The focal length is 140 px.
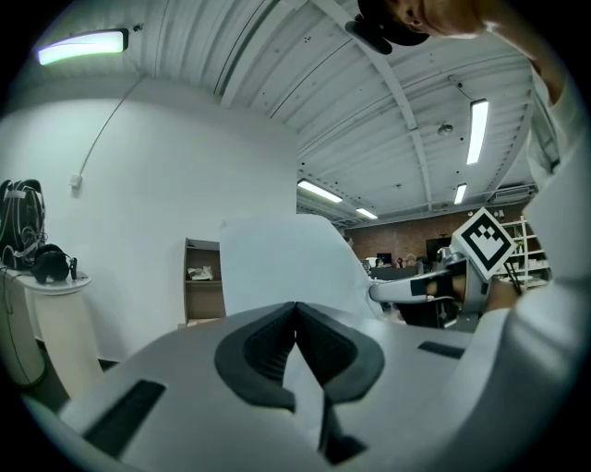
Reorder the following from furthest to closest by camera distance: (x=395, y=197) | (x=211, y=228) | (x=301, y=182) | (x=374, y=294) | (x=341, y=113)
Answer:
(x=395, y=197)
(x=301, y=182)
(x=341, y=113)
(x=211, y=228)
(x=374, y=294)

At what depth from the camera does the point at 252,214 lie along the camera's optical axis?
3.884 feet

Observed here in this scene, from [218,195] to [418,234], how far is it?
5.667 meters

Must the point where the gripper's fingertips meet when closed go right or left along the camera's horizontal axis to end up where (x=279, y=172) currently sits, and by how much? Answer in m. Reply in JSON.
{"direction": "left", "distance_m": 0.176}

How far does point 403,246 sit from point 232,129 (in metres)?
5.553

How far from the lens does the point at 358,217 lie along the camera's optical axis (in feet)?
15.153

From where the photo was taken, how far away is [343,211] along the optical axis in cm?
444.2

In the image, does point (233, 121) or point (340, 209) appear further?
point (340, 209)

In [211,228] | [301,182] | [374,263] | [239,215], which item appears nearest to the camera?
[211,228]

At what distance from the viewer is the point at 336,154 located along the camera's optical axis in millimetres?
2095

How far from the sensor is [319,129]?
163.3cm

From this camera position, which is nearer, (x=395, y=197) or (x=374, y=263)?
(x=374, y=263)

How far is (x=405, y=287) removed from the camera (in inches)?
5.31

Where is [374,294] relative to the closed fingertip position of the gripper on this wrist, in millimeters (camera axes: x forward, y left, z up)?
(58, -101, -28)

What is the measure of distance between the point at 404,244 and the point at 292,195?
4737mm

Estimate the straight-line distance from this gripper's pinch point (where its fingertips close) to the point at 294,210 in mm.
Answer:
1408

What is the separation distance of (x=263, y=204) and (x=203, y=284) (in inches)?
32.97

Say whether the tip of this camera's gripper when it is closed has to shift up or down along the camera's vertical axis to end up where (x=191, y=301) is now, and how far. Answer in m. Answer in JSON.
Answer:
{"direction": "down", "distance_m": 0.421}

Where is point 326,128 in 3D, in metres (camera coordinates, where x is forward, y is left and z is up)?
(1.604, -0.426, 1.455)

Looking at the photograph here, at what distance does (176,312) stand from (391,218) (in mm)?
5778

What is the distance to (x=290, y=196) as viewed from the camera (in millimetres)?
1469

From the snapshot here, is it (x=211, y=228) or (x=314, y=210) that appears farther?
(x=314, y=210)

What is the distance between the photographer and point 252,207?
3.895 ft

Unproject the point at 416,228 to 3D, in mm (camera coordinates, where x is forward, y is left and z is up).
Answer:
(3949, -4234, 244)

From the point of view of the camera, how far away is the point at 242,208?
1131mm

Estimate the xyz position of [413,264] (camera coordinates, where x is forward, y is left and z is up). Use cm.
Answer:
(239.4, -248.5, -61.2)

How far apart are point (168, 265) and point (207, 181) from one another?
697mm
